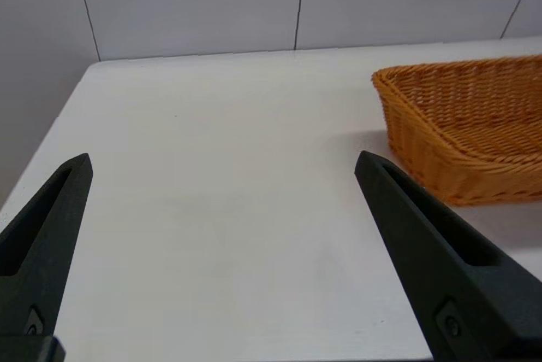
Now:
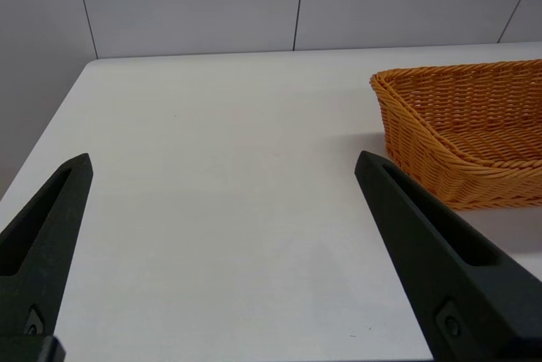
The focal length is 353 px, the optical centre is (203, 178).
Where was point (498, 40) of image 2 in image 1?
[501, 36]
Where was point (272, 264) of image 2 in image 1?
[274, 263]
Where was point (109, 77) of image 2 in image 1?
[111, 79]
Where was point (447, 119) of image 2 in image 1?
[450, 115]
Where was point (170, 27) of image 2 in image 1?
[171, 27]
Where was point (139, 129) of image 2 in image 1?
[140, 130]
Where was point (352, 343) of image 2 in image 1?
[355, 341]
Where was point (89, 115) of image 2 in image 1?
[91, 116]
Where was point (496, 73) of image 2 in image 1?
[498, 68]
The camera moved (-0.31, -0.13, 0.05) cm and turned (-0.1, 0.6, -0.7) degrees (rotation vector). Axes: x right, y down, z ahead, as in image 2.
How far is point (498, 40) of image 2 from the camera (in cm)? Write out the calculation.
Match in image 1: (501, 36)
Lens distortion: small
Corrected for the turn = (501, 36) rotated by (0.1, -0.6, 0.7) degrees = (497, 40)
Parallax in x = 497 − 498 = -1 px, too small to triangulate
Depth ≈ 72.3 cm
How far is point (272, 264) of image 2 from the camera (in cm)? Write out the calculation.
Match in image 1: (274, 263)
Lens distortion: small
Corrected for the turn = (274, 263) rotated by (0.1, -0.6, 0.7) degrees = (269, 263)
Parallax in x = 269 − 272 = -3 px, too small to triangulate
Depth ≈ 33.1 cm
